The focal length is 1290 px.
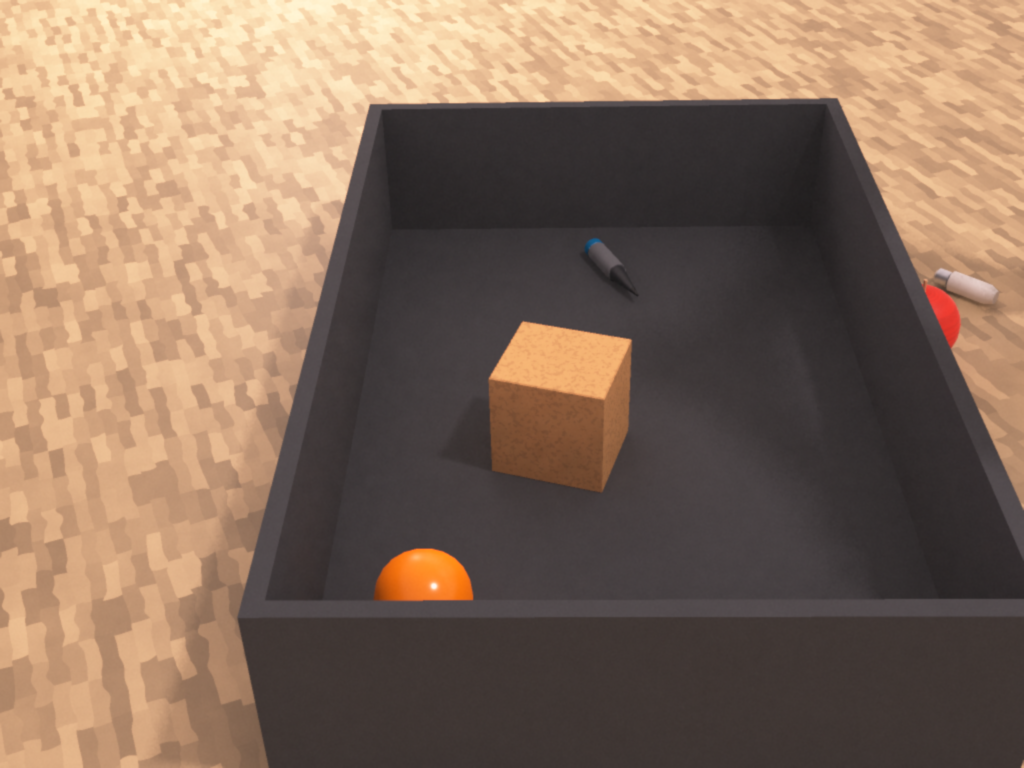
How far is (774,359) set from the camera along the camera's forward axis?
0.991 metres

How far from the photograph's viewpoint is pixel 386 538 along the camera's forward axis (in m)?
0.838

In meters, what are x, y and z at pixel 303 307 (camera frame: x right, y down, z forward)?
(-0.173, -0.064, 1.071)

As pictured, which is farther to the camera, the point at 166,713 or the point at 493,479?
the point at 493,479

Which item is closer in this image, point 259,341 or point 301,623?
point 301,623

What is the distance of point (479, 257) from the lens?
1125mm

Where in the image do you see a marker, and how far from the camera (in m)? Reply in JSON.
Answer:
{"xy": [609, 264], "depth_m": 1.081}

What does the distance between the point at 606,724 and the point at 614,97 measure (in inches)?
34.75

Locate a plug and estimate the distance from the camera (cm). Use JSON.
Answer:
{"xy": [966, 286], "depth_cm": 105.1}

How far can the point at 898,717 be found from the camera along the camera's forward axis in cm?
65.9

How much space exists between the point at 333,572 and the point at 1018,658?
0.405 meters

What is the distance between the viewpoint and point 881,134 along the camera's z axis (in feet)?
4.302

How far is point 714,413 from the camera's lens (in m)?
0.938

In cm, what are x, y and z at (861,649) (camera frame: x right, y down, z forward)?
(17.1, 13.0, 63.0)

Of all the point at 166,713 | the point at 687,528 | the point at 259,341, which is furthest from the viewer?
the point at 259,341

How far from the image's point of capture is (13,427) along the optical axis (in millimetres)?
947

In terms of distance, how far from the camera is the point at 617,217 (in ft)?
3.794

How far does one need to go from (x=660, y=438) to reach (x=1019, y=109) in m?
0.693

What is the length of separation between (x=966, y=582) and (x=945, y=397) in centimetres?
11.1
